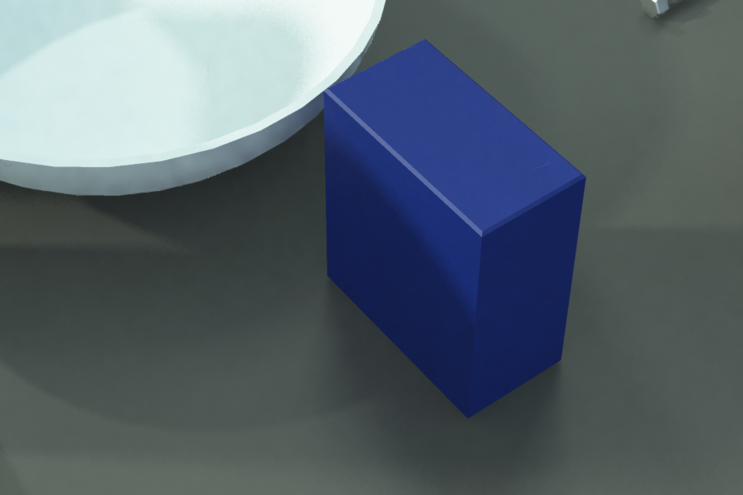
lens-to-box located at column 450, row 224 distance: 43 cm
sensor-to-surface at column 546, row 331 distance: 47 cm
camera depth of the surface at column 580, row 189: 43 cm
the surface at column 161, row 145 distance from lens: 53 cm
